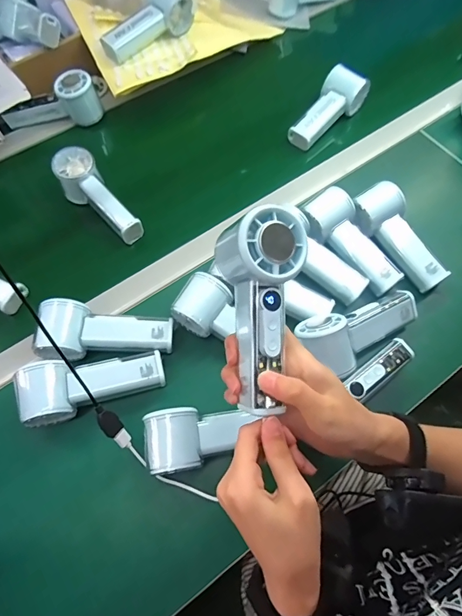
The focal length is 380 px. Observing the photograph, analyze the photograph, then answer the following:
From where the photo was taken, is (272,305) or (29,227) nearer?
(272,305)

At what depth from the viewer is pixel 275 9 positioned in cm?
74.9

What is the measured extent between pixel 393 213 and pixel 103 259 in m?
0.586

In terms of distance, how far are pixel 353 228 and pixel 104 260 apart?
0.544 meters

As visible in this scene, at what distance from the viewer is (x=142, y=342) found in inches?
17.24

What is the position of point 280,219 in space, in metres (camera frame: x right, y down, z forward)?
(0.037, -0.066, 0.284)

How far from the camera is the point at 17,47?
653 millimetres

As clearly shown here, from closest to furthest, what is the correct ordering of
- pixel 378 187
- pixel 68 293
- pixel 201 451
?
1. pixel 201 451
2. pixel 378 187
3. pixel 68 293

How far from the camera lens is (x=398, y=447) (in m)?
0.305

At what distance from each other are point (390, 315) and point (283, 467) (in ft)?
0.848

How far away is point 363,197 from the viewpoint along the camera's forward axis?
0.485 m

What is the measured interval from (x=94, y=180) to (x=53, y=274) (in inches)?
12.50

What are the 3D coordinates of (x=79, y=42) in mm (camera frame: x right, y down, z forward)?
(-247, -433, 619)

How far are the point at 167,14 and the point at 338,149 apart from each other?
35.4 cm

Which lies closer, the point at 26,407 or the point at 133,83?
the point at 26,407

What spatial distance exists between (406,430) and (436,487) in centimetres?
4.6

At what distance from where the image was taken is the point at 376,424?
29.6cm

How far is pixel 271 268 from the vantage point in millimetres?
278

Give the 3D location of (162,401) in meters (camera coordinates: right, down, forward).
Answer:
(-0.077, 0.104, 0.426)

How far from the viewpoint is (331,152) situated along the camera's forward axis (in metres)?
0.700

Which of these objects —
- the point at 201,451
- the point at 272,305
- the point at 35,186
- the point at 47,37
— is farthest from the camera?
the point at 35,186

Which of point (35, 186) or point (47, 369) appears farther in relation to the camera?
point (35, 186)

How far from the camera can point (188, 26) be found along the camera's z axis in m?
0.628
